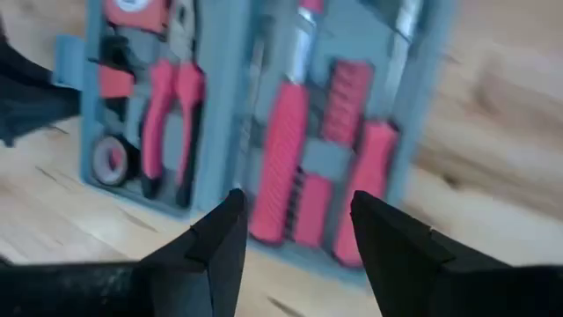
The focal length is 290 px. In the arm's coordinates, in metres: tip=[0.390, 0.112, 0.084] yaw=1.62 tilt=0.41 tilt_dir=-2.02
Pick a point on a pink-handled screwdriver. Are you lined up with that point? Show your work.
Pink-handled screwdriver: pixel (288, 121)
Where the gripper would land: (343, 168)
Error right in the image ≈ -0.036 m
Error up in the image ≈ 0.030 m
Image right, in the arm's axes = (cos(yaw), sin(yaw)) = (cos(1.62), sin(1.62)) = (-0.049, 0.999)
Image up, in the arm's axes = (-sin(yaw), cos(yaw)) = (-0.999, -0.049)
Move = error right × image right + error up × image up = -0.036 × (-0.049, 0.999) + 0.030 × (-0.999, -0.049) = (-0.028, -0.037) m
Goal = tip + move = (0.390, 0.112) + (-0.028, -0.037) = (0.362, 0.075) m
Distance to move = √((-0.028)² + (-0.037)²) = 0.046 m
Lined up (within 0.02 m)? 0.046 ≥ 0.02, so no
